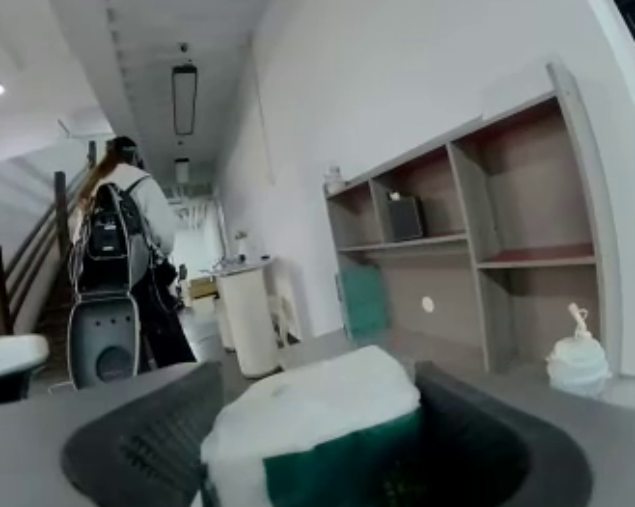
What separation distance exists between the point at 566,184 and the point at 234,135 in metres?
3.245

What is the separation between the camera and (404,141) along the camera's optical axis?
86.3 cm

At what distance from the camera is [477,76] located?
22.69 inches

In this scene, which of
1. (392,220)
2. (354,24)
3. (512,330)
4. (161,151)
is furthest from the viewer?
(161,151)

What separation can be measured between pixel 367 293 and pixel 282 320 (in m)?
1.339

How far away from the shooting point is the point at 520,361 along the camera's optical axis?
618 millimetres

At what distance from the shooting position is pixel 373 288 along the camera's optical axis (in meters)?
1.121

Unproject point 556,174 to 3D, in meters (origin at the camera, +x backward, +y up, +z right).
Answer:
(-0.482, 0.150, 0.488)

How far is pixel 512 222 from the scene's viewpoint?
1.978 feet

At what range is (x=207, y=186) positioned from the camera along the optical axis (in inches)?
183.81

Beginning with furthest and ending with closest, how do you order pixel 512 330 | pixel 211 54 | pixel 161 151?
1. pixel 161 151
2. pixel 211 54
3. pixel 512 330

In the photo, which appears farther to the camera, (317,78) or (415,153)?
(317,78)

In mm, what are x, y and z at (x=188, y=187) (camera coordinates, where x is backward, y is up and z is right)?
(-4592, 1083, -2189)

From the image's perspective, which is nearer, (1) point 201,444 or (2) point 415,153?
(1) point 201,444

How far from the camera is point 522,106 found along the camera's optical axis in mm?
409

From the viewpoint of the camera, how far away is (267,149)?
6.956 ft

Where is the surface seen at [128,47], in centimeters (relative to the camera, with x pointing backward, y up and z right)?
(-176.6, 164.0, -154.4)

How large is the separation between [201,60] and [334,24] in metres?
1.825

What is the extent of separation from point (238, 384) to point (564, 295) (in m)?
1.838

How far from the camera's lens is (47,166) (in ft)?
11.459

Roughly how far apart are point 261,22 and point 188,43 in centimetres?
67.5

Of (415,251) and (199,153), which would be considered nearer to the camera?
(415,251)

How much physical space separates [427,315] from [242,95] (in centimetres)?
266.2
